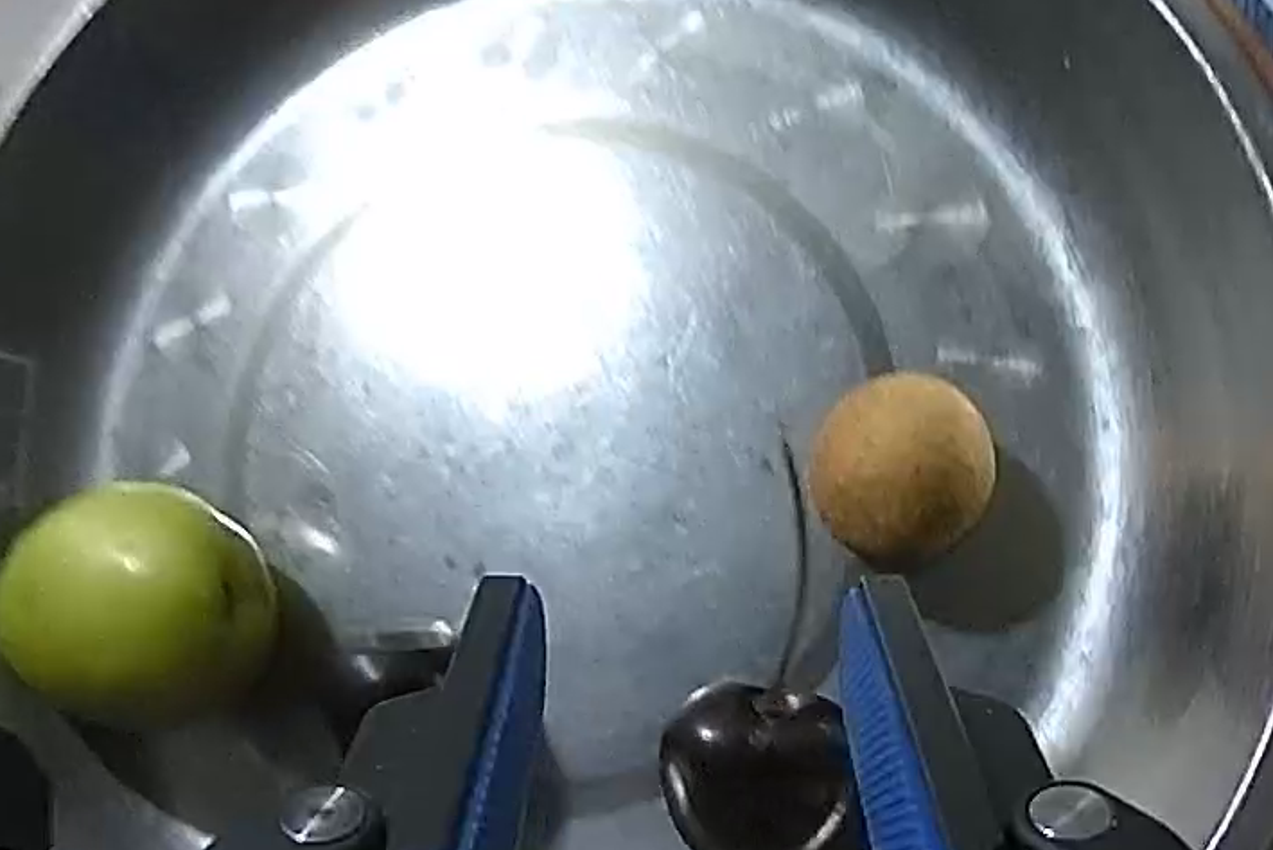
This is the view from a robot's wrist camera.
Which is the smaller object in reality, the small tan fruit seen at (902, 469) or the green fruit seen at (133, 601)?
1. the green fruit
2. the small tan fruit
2
Express, in the camera's frame, the shift needed to bring the steel bowl seen at (1261, 241) to the location of the small tan fruit seen at (902, 469): left/right, up/down, forward/back.
1. right: 0.05 meters / down: 0.03 meters / forward: 0.01 meters
2. right: 0.05 meters / up: 0.03 meters / forward: 0.01 meters
3. left: 0.05 meters / down: 0.03 meters / forward: 0.01 meters
4. left: 0.05 meters / up: 0.03 meters / forward: 0.01 meters
3
left or right: which way does the dark cherry go to reach the green fruit seen at (133, 601)?
1. right
2. left
2
In the image, is the green fruit seen at (133, 601) up or down from the steel bowl seen at (1261, 241)?
1. down
2. up
1
which way does the dark cherry move in the image to get to the green fruit seen at (133, 601), up or down?
1. up
2. down
1
